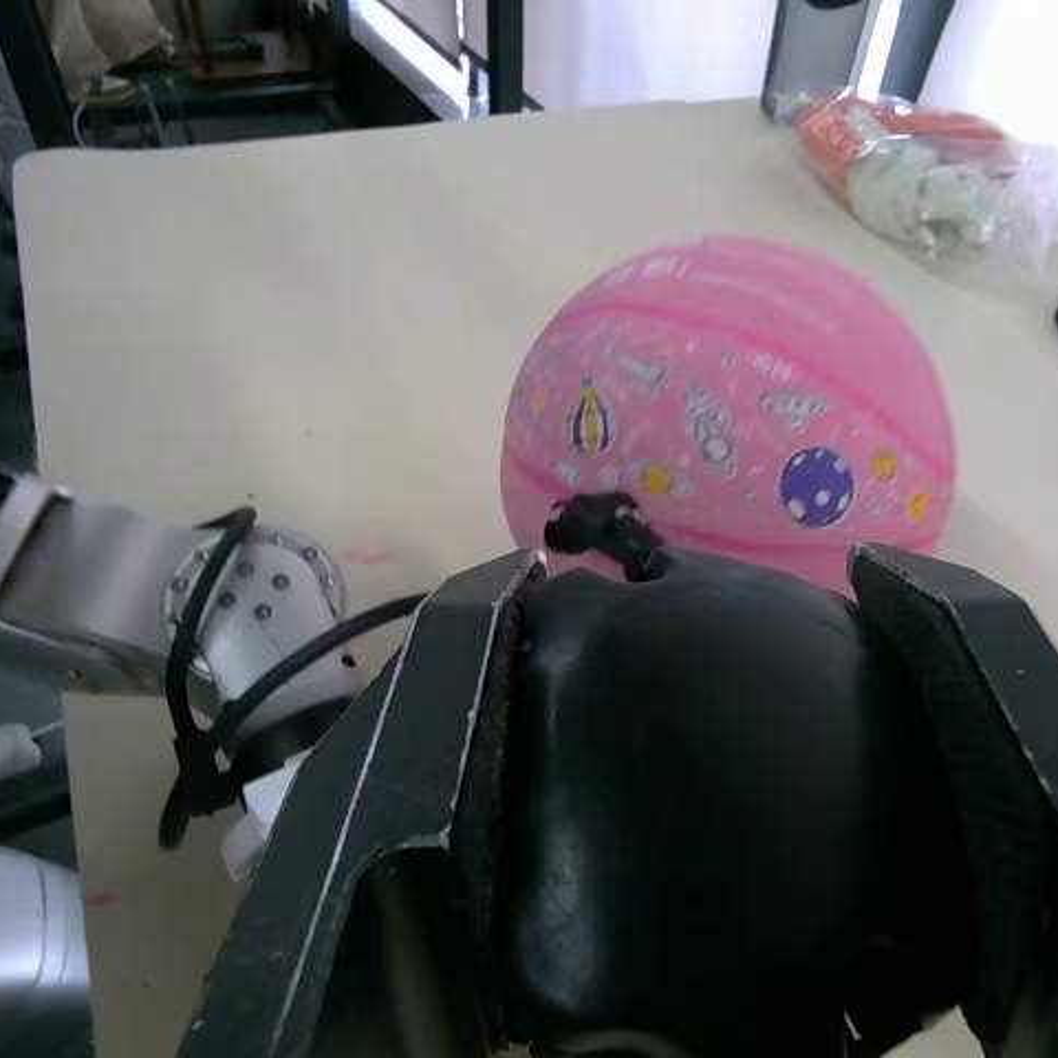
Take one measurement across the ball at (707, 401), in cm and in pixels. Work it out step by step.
Physical span: about 16.0 cm
Edge pixels: (519, 375), (953, 437)
Span in pixels = sqrt((953 - 519)^2 + (437 - 375)^2) = 438 px
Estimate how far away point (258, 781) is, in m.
0.26
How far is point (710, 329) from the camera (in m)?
0.28
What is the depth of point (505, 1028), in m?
0.06
